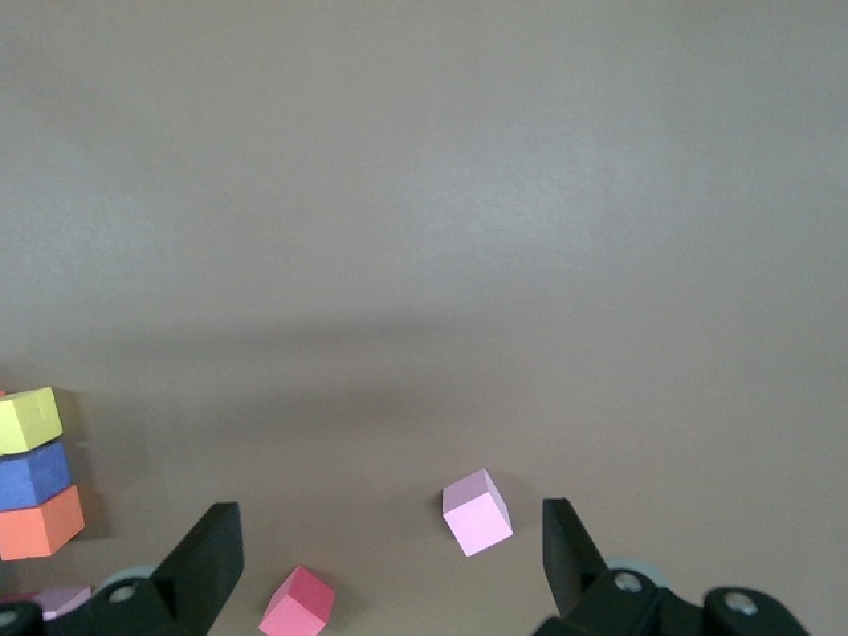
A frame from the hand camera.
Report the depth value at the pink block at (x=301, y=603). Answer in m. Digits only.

0.605

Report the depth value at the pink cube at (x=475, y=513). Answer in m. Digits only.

0.578

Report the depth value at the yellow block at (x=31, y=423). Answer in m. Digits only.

0.598

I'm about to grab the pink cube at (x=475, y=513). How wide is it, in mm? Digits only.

67

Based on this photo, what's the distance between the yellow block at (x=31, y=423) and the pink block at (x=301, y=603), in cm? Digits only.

38.3

